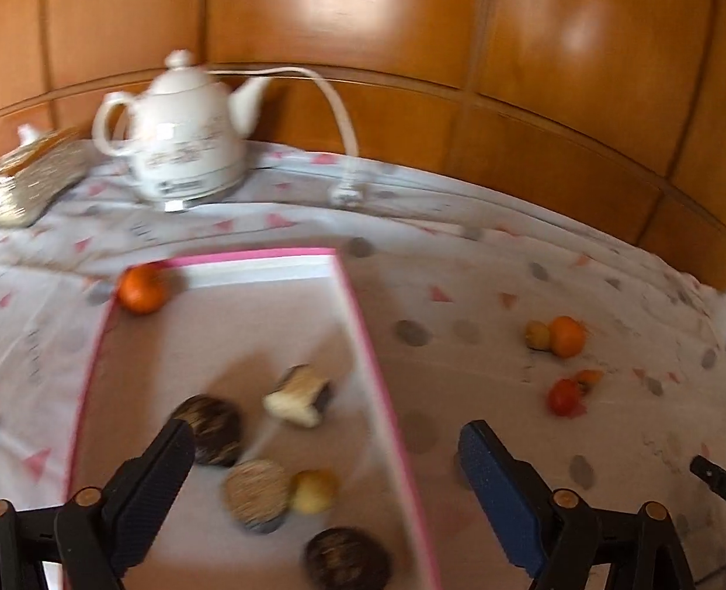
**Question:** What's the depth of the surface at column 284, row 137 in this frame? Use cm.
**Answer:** Approx. 48.6 centimetres

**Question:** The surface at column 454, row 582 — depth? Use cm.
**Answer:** Approx. 14.7 centimetres

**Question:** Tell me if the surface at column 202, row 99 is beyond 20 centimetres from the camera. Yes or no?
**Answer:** Yes

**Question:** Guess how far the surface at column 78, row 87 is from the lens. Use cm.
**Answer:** Approx. 42.2 centimetres

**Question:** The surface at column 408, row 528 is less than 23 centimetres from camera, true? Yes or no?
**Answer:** Yes

